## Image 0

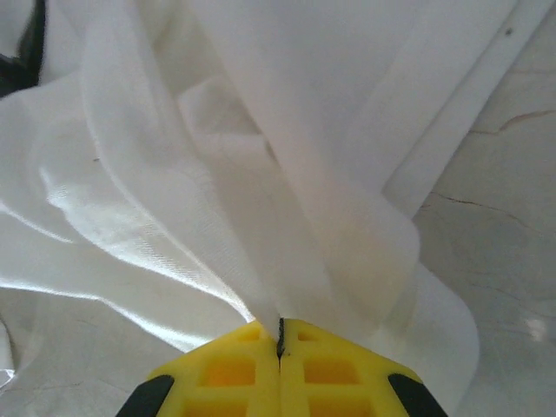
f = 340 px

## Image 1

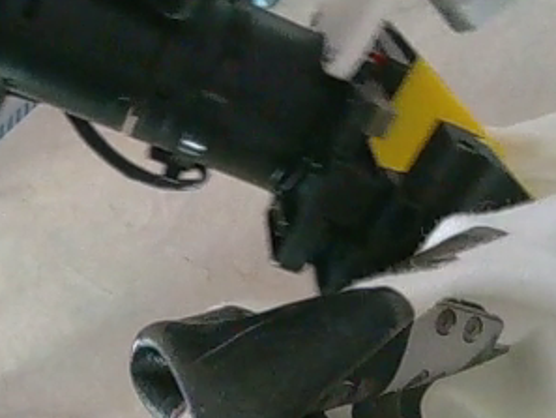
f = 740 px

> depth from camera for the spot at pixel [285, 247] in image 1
9.1 inches
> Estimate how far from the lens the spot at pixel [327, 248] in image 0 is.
4.5 inches
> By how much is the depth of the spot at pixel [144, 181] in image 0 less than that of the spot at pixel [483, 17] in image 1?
4.1 inches
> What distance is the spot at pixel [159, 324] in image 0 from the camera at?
5.9 inches
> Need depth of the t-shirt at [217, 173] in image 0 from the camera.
4.6 inches
